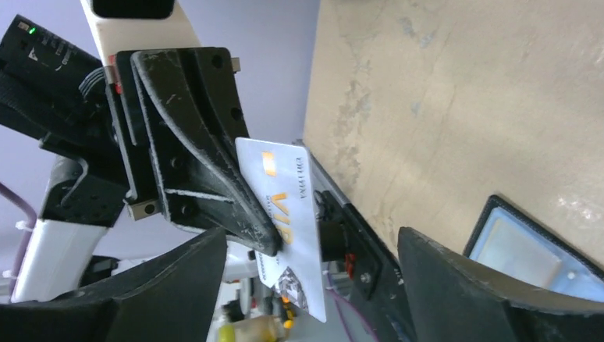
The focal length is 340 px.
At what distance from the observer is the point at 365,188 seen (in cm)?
48.5

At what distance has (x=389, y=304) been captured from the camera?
42.8cm

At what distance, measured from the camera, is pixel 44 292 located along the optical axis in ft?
1.213

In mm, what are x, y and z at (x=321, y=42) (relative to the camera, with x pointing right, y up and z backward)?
(36, 231, -612)

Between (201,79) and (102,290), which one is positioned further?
(201,79)

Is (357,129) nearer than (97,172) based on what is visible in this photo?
No

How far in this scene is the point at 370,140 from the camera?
46.7cm

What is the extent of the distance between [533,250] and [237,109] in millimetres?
230

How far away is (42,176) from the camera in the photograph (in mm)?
632

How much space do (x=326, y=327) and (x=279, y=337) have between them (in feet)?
0.842

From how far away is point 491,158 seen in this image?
0.280 meters

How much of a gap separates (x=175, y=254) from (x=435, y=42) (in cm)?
33.0

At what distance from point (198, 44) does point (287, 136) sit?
0.535m

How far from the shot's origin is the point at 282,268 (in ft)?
0.569

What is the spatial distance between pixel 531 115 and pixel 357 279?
0.331m

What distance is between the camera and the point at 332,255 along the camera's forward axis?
508 millimetres

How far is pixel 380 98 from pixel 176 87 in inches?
12.26

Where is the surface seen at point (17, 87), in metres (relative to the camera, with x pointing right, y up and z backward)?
(-0.174, 0.051, -0.213)

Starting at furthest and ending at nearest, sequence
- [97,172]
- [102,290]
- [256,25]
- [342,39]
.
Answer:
1. [256,25]
2. [342,39]
3. [97,172]
4. [102,290]

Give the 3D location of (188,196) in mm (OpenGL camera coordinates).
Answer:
(-69, -15, -208)

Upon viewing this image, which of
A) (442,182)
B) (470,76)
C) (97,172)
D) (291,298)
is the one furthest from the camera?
(442,182)

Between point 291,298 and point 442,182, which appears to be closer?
point 291,298

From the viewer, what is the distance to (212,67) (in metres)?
0.196
